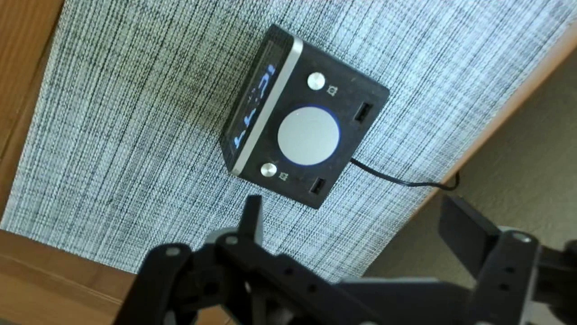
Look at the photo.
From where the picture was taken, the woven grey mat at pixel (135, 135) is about 0.27 metres away.
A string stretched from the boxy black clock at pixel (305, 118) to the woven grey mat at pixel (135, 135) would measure 0.15 metres.
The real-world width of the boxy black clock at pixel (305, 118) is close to 0.09 metres.
